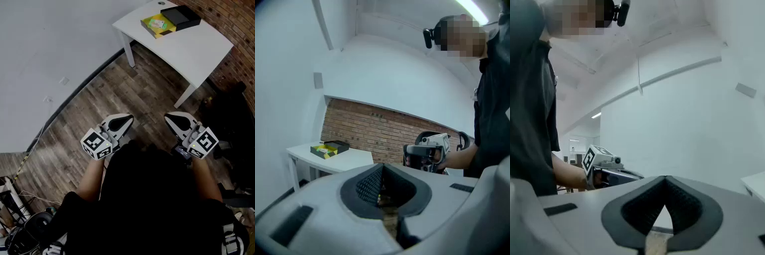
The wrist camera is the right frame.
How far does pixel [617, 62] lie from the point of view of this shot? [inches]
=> Roughly 85.6 inches.
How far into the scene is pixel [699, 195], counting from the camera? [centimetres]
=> Roughly 5.5 centimetres from the viewpoint.
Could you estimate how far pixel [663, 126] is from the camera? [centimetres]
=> It's 122.0 centimetres away.
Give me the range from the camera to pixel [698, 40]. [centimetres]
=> 107.6 centimetres from the camera.
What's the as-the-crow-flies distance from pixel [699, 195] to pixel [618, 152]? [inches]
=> Close to 65.2 inches.
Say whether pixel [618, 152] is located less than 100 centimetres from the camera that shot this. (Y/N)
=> N
